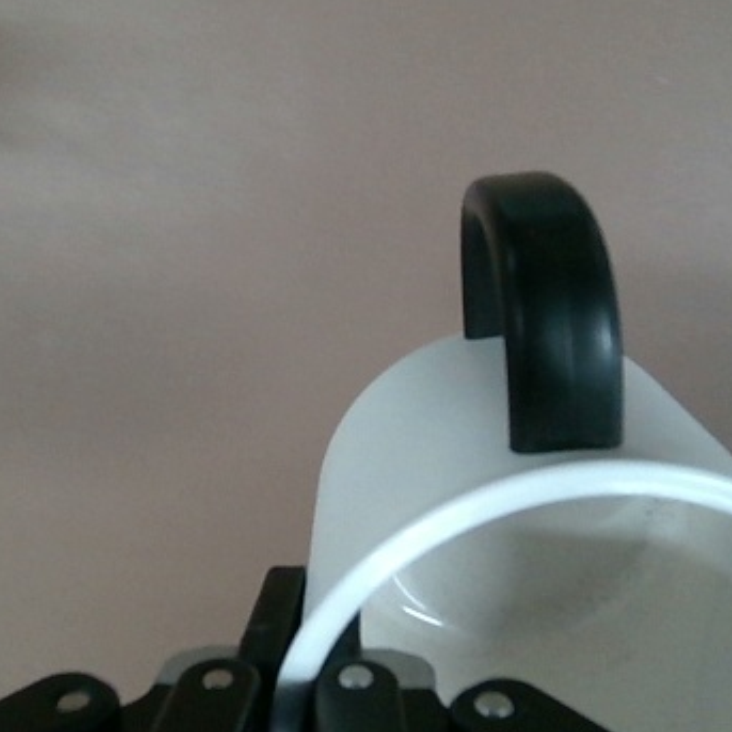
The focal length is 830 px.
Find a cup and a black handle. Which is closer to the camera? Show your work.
Cup: at (617, 568), depth ≈ 19.4 cm
Black handle: at (536, 263), depth ≈ 11.7 cm
Compare the depths: 11.7 < 19.4
Answer: black handle
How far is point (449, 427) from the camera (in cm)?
13.7
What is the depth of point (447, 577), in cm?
19.9
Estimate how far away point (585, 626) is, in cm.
19.3
